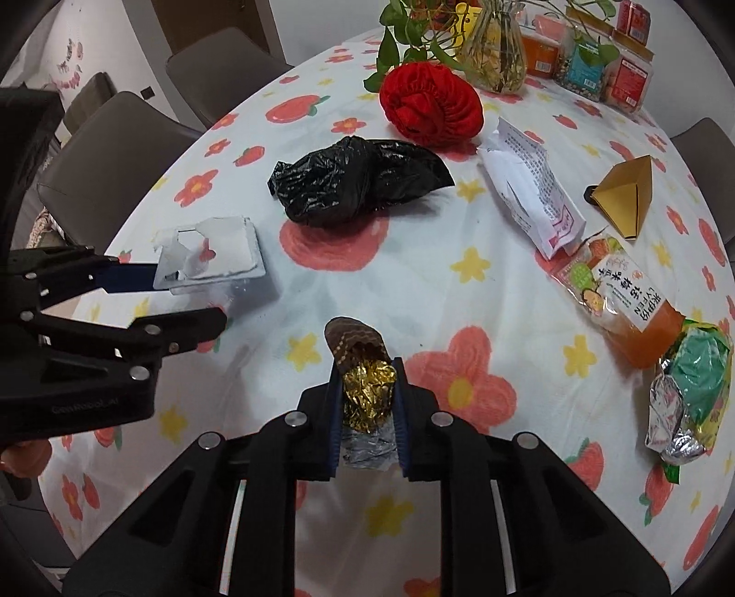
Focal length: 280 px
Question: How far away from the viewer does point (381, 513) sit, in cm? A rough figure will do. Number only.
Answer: 11

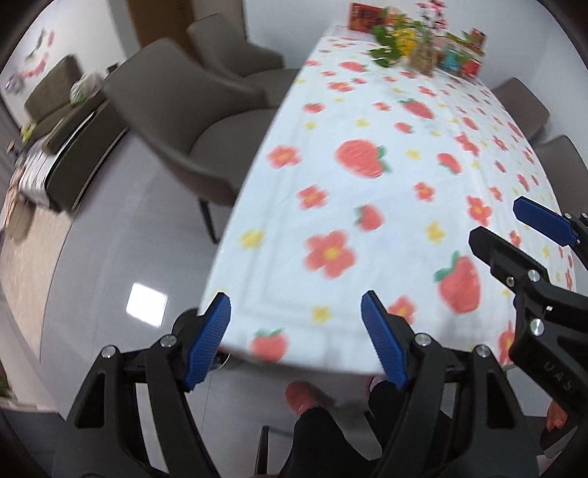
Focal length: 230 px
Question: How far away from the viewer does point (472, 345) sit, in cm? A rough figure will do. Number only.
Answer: 19

